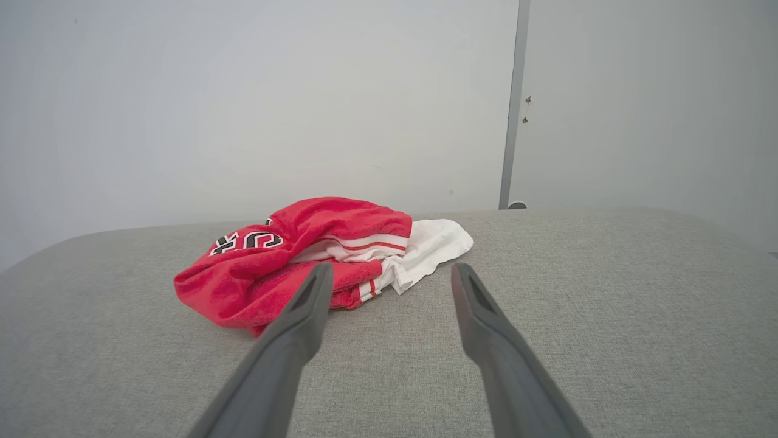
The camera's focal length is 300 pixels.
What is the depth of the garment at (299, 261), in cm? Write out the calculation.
Real size ≈ 20.1 cm
Edges: (179, 298), (410, 229)
Size in the image = sqrt((410 - 179)^2 + (298 - 229)^2) = 241 px
Distance from the camera = focal length * real size / size in the image = 300 * 20.1 / 241 = 25.0 cm
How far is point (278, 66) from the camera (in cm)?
54.3
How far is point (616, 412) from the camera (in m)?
0.178
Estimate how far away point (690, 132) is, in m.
0.582
